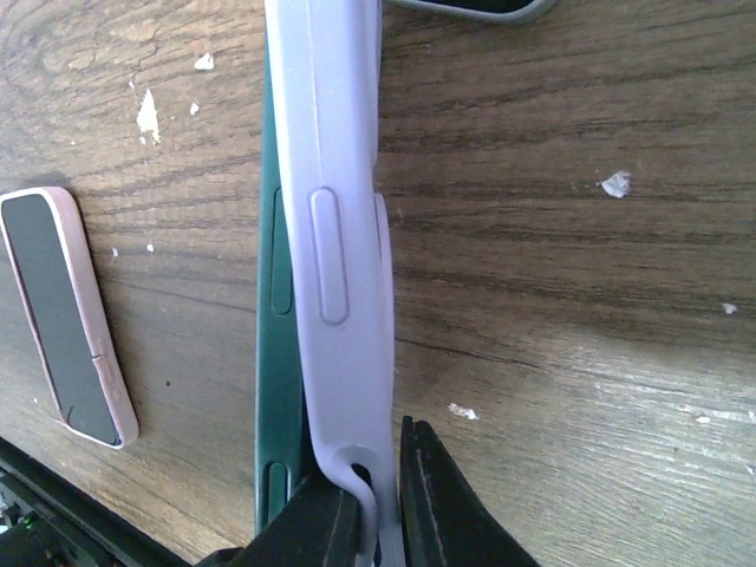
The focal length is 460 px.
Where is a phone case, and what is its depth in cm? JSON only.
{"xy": [64, 212], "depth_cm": 23.1}
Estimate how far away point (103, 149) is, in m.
0.213
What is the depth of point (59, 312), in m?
0.256
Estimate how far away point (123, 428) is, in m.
0.259
